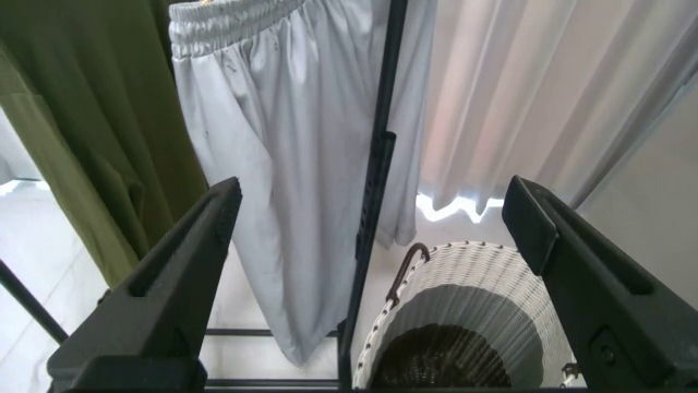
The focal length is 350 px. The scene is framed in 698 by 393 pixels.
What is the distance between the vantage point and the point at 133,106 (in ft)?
1.490

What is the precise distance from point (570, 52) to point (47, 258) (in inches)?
74.20

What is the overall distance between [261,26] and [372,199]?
0.332 m

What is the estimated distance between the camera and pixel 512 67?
1.161 m

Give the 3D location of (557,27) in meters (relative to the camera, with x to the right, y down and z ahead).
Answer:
(0.655, -0.521, 1.081)

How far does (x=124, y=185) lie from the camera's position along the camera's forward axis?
0.449 meters

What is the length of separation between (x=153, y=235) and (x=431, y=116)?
1017 mm

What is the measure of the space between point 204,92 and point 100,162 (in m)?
0.187

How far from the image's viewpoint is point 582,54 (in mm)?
1141

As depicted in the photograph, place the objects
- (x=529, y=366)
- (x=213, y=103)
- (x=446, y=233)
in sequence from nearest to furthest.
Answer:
(x=213, y=103) < (x=529, y=366) < (x=446, y=233)

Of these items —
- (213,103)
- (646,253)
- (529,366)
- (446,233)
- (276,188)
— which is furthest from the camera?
(446,233)

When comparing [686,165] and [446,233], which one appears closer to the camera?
[686,165]

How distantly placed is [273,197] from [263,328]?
0.753 meters

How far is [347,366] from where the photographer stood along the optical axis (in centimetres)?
100.4

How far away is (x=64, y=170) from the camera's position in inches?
14.74

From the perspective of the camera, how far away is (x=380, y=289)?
1204mm

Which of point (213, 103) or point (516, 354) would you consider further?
point (516, 354)

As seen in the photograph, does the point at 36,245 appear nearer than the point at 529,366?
No

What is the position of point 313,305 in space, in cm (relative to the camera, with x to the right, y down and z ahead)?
(-6.5, 21.4, 69.1)

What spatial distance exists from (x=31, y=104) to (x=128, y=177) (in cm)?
14.4

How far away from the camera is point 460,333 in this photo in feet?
3.132

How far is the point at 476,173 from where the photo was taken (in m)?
1.483

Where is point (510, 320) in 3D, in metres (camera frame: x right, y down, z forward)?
(0.406, 0.307, 0.864)
